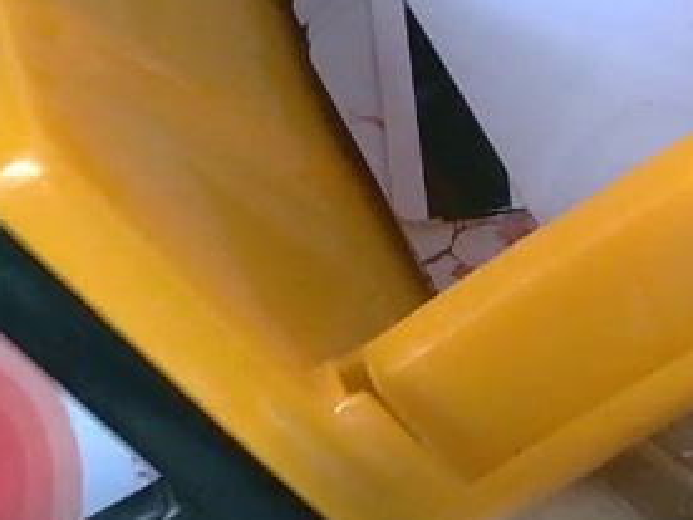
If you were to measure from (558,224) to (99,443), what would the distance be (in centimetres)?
10.2

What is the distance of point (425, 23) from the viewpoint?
5.64 inches

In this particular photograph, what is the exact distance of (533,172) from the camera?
0.449ft

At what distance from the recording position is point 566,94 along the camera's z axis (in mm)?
134

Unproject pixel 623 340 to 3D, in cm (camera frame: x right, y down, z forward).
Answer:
(2.8, 0.8, 9.5)

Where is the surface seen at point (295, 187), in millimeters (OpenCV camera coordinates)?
(-6, -9, 126)

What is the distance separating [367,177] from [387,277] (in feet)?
0.071

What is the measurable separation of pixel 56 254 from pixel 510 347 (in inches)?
1.72

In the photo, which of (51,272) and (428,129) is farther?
(428,129)

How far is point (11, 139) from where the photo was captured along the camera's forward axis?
87 mm

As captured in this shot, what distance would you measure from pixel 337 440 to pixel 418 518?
14 millimetres

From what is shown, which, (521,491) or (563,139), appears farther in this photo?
(563,139)

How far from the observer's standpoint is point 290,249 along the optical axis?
116 mm

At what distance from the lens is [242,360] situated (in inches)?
3.80

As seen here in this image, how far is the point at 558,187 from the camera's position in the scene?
135 mm

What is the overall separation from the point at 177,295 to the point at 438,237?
0.059 metres

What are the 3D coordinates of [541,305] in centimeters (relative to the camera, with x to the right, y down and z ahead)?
(1.9, 0.4, 9.5)

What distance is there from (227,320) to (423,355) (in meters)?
0.020

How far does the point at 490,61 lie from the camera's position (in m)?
0.139

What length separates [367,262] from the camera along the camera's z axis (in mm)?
133
